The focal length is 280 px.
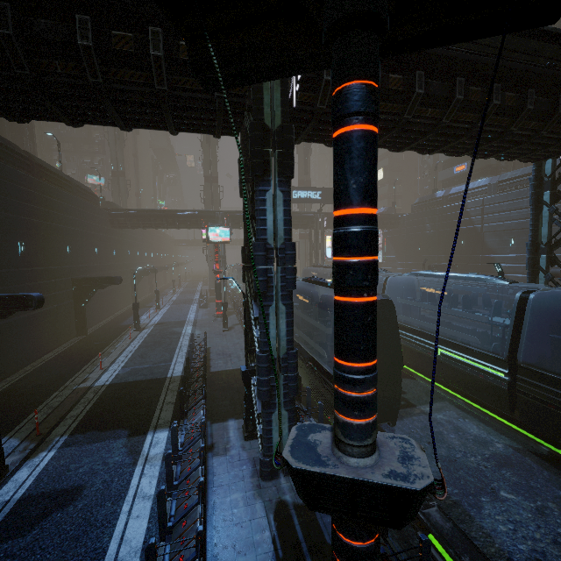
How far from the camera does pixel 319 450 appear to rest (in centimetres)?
186

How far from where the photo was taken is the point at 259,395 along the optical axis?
303 inches

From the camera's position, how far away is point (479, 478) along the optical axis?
30.2ft

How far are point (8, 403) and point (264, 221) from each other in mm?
14787

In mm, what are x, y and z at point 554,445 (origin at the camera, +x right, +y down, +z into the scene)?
(9964, 6010, 10203)

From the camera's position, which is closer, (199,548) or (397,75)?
(199,548)

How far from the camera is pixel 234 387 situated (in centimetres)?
1373

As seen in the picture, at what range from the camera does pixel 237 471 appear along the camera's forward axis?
8328 mm

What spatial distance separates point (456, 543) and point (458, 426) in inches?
258

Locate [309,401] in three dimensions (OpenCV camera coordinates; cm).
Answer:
(113, 467, 1080)

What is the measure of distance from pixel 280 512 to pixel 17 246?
20378mm

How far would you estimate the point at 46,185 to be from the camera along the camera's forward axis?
20.1m

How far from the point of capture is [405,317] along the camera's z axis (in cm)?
1639

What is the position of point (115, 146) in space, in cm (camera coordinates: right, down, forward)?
(-2966, -2399, 5034)

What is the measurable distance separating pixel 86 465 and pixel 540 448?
15.8m

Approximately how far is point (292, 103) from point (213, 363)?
14052mm

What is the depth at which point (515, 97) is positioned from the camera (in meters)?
8.56

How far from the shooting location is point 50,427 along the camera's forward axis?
10.7 meters

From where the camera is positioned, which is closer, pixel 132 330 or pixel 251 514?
pixel 251 514

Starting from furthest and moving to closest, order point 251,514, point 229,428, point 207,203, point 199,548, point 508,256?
point 207,203, point 508,256, point 229,428, point 251,514, point 199,548

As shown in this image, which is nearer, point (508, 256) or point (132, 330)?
point (132, 330)

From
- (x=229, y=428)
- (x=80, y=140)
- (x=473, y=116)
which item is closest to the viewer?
(x=473, y=116)

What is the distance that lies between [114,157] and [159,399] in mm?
52205
